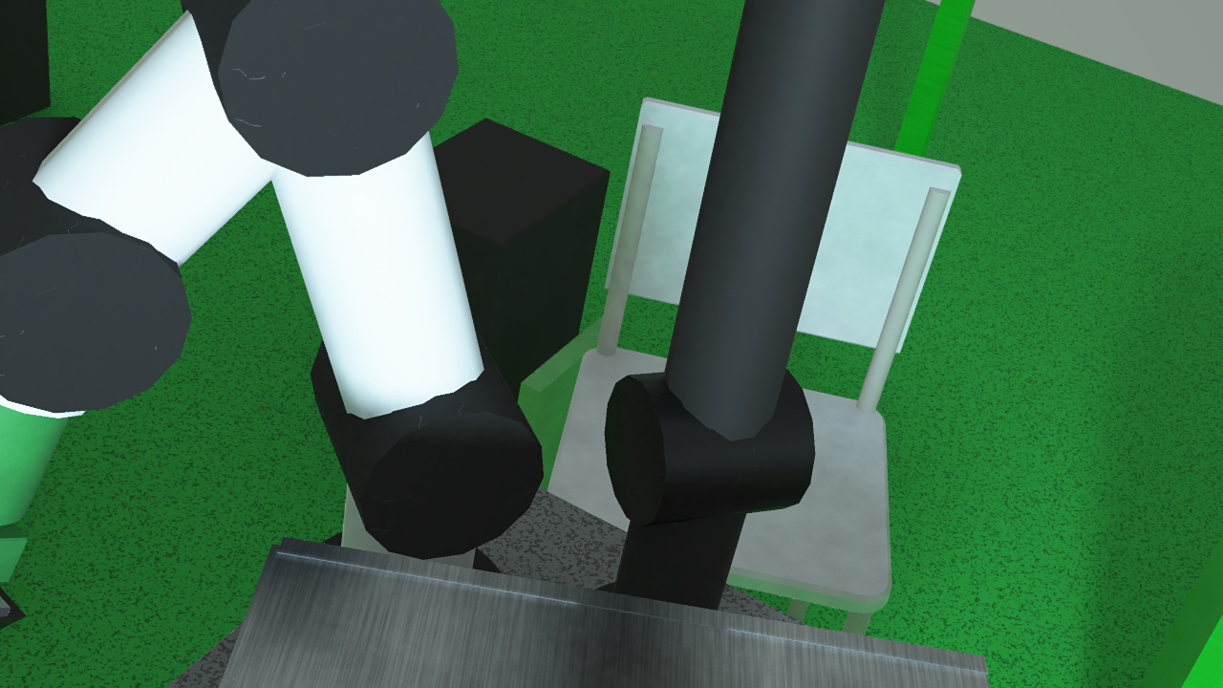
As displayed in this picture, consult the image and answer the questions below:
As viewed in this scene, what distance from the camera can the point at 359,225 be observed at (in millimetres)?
738

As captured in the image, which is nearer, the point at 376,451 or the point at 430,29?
the point at 430,29

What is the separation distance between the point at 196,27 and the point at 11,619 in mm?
337

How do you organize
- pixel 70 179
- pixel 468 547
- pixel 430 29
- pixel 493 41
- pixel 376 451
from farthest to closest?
1. pixel 493 41
2. pixel 468 547
3. pixel 376 451
4. pixel 70 179
5. pixel 430 29

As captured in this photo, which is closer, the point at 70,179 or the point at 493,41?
the point at 70,179

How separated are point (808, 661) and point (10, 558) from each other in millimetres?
440

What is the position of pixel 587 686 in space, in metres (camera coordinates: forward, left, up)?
(0.591, 0.010, -0.136)

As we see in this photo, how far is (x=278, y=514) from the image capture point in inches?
94.46

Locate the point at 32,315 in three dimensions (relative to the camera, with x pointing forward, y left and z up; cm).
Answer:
(72.1, 28.1, 1.4)

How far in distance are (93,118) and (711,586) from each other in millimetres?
446

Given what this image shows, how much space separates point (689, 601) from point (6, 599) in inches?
15.31

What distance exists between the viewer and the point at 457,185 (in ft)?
7.88

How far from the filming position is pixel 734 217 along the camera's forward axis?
0.77 meters

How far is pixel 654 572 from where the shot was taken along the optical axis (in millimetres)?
898

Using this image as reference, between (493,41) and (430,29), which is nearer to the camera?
(430,29)

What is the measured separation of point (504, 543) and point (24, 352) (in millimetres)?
424

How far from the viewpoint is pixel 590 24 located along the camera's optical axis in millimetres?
4289

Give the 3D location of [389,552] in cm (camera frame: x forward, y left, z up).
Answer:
(89.0, 13.3, -12.5)

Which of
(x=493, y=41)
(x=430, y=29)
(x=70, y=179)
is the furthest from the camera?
(x=493, y=41)

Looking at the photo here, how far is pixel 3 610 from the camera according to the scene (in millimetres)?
781

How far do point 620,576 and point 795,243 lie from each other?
0.27 m

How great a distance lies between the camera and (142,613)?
217.8 cm

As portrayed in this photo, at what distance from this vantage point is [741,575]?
1.79 metres
